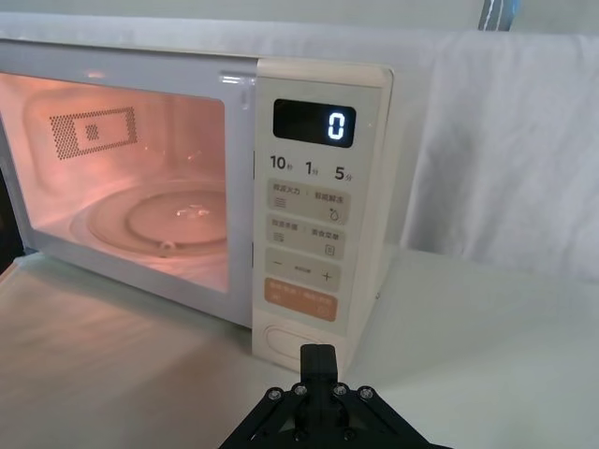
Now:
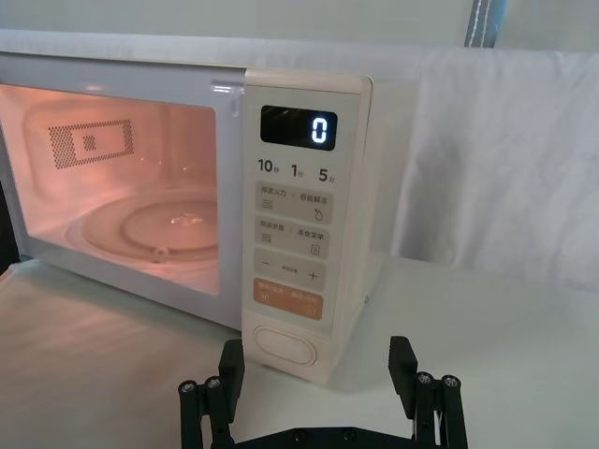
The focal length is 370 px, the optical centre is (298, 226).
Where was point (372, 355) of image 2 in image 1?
[383, 353]
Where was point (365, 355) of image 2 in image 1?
[377, 353]
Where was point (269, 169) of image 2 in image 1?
[281, 166]
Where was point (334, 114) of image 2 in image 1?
[352, 109]
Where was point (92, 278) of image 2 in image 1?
[97, 272]
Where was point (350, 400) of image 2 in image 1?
hidden
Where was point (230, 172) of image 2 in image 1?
[241, 168]
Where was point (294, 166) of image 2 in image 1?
[308, 163]
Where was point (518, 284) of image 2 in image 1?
[531, 278]
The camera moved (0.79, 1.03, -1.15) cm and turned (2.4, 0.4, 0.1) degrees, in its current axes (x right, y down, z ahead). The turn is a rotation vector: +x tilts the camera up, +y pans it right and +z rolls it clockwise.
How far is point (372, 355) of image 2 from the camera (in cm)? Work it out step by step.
Same point in image 1: (383, 353)
Lens distortion: small
With the camera's turn undone = (383, 353) rotated by (-2.4, -0.4, -0.1) degrees = (382, 370)
Disparity in y = 370 - 355 = 15 px
Pixels from centre = 370 - 226 = 144 px
Depth = (focal length · move down - pixels from centre · move ahead) / disparity = (370 · 1.03 - 144 · (-1.15)) / 15 = (381.1 - (-165.6)) / 15 = 546.7 / 15 = 36.4 cm
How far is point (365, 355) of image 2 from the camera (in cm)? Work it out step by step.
Same point in image 1: (377, 353)
Lens distortion: small
With the camera's turn undone = (377, 353) rotated by (-2.4, -0.4, -0.1) degrees = (376, 370)
Disparity in y = 370 - 355 = 15 px
Pixels from centre = 370 - 226 = 144 px
Depth = (focal length · move down - pixels from centre · move ahead) / disparity = (370 · 1.03 - 144 · (-1.15)) / 15 = (381.1 - (-165.6)) / 15 = 546.7 / 15 = 36.4 cm
